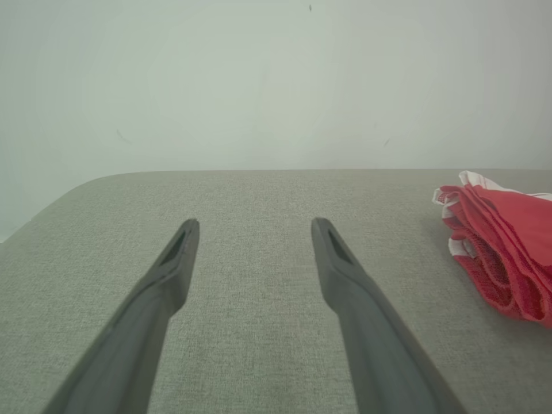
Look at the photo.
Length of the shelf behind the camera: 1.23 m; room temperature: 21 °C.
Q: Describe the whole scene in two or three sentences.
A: Two dark gripper fingers reach in from the bottom of the view over a mostly empty, grey-green surface. A folded or bunched piece of red fabric with white edges lies at the right, partly cut off by the edge of the photo. Behind the surface is a plain, pale wall with a few small marks.
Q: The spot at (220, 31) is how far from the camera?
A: Estimated at 20.9in.
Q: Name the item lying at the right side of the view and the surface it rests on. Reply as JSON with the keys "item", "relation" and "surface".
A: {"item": "red and white fabric bundle", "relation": "on", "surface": "grey-green flat surface"}
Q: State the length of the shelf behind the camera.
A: 1.23 m
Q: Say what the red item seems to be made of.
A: Soft woven or knitted fabric
